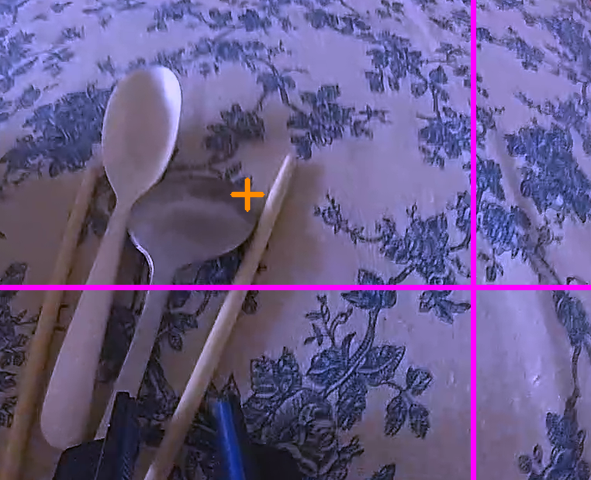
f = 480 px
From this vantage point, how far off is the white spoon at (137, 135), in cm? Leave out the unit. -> 17.9
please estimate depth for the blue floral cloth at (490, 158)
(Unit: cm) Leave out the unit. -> 20.3
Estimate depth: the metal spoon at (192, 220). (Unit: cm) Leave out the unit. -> 16.3
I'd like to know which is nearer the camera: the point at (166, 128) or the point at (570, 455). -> point at (570, 455)
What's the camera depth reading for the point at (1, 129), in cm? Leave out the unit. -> 19.8
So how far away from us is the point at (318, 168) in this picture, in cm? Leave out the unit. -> 18.9
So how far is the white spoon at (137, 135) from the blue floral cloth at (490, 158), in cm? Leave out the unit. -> 15.2
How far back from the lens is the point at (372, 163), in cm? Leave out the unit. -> 19.3
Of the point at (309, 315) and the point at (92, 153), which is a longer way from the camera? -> point at (92, 153)
